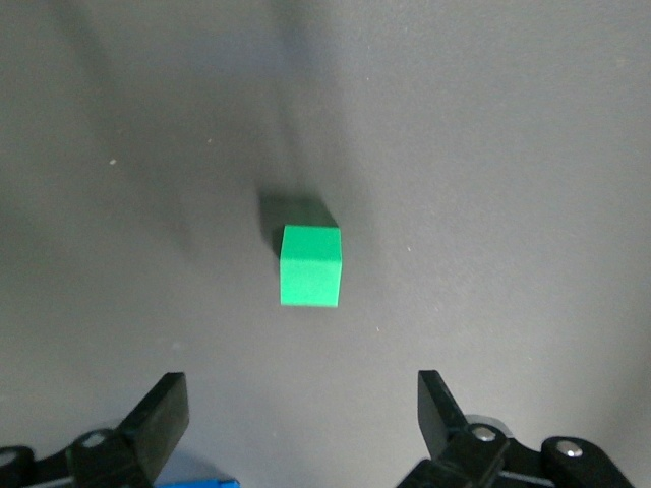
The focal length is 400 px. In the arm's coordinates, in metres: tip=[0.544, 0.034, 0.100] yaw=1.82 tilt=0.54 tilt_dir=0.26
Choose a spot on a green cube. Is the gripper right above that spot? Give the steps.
Green cube: pixel (310, 251)
Going straight down, the gripper lands at: (308, 278)
Gap right in the picture ≈ 0.002 m
Gap up in the picture ≈ 0.013 m
Picture right, in the arm's axes = (cos(yaw), sin(yaw)) = (cos(1.82), sin(1.82)) = (-0.247, 0.969)
Picture up, in the arm's axes = (-sin(yaw), cos(yaw)) = (-0.969, -0.247)
Move = gap right × picture right + gap up × picture up = 0.002 × (-0.247, 0.969) + 0.013 × (-0.969, -0.247) = (-0.013, -0.001) m
Target = tip + move = (0.544, 0.034) + (-0.013, -0.001) = (0.531, 0.033) m
Distance to move = √((-0.013)² + (-0.001)²) = 0.013 m
Lined up (within 0.02 m)? 0.013 < 0.02, so yes
